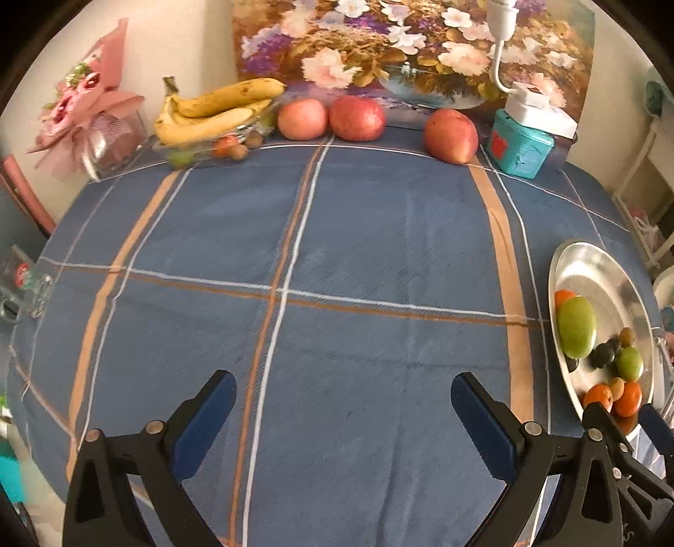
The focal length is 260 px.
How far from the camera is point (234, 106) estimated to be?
272mm

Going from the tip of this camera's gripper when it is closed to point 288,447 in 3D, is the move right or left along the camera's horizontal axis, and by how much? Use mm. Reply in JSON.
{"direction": "left", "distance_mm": 36}

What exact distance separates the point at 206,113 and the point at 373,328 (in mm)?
382

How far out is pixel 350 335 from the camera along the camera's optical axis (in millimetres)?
194

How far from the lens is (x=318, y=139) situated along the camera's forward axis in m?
0.324

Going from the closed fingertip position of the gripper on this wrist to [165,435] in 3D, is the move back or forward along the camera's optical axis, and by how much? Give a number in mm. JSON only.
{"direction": "back", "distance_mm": 73}

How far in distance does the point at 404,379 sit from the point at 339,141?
319mm

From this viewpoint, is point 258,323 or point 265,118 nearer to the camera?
point 258,323

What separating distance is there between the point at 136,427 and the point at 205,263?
0.564 ft

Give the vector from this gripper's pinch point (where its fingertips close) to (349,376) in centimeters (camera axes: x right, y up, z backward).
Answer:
(0.7, -2.4, -4.9)

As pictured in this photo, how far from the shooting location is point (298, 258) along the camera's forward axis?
0.226m

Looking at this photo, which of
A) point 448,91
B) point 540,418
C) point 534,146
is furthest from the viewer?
point 448,91

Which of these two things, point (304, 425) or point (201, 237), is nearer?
point (304, 425)

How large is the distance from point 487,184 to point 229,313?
33.0 centimetres

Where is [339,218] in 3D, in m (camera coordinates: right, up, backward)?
(-0.002, 0.075, -0.246)

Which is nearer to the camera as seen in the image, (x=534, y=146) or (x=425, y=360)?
(x=425, y=360)

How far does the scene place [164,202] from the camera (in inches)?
10.94

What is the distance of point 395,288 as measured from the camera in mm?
211

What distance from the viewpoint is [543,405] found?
15.6 centimetres

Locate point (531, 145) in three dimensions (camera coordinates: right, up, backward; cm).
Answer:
(26.4, 20.7, -24.0)

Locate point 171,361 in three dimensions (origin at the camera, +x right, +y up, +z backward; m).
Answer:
(-0.145, -0.057, -0.182)

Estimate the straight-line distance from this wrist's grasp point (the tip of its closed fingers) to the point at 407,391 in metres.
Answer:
0.073

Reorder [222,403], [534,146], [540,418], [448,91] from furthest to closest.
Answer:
[448,91]
[534,146]
[540,418]
[222,403]

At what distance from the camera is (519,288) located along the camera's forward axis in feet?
0.682

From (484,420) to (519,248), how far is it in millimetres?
225

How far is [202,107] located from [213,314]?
1.028 ft

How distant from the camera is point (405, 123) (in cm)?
33.8
